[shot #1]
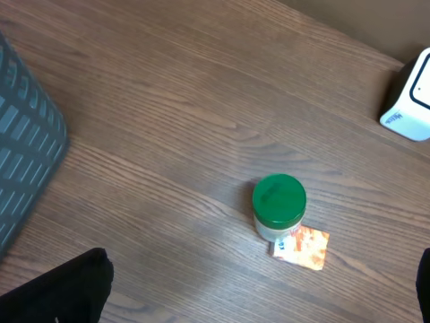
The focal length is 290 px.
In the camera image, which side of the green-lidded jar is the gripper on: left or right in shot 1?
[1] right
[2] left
[2] left
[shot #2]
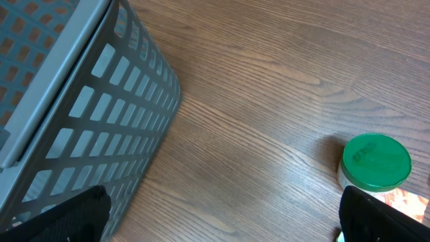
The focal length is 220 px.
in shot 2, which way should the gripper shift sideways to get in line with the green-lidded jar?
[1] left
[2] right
[2] right
